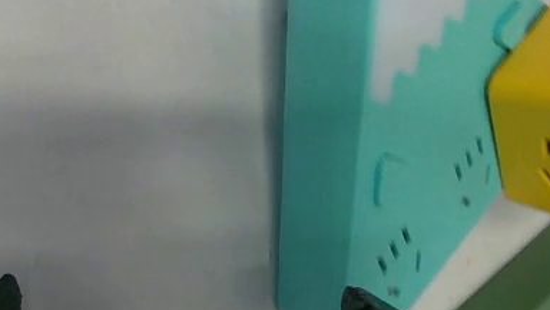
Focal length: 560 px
Question: To centre the teal power strip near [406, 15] in the next shot, should the wrist yaw left or right?
Answer: right

Question: Scanning the gripper right-to-left across the camera view, does it line up with the teal power strip after or before crossing where it is now?
Answer: before

